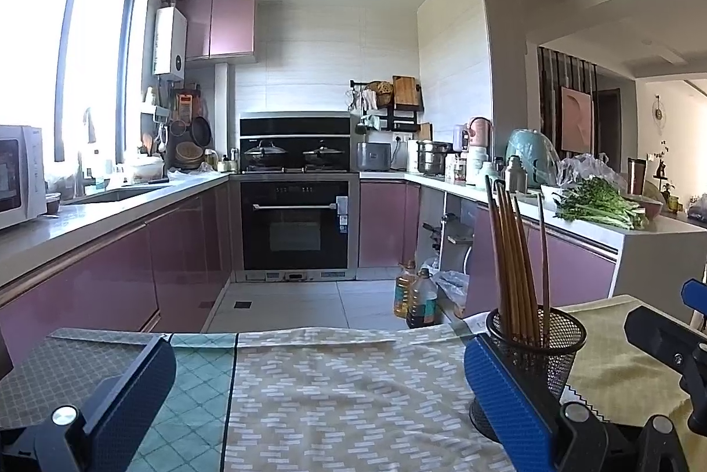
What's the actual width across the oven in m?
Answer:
0.88 meters
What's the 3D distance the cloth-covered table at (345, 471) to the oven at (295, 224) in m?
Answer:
2.31 meters
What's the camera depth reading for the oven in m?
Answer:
2.51 meters
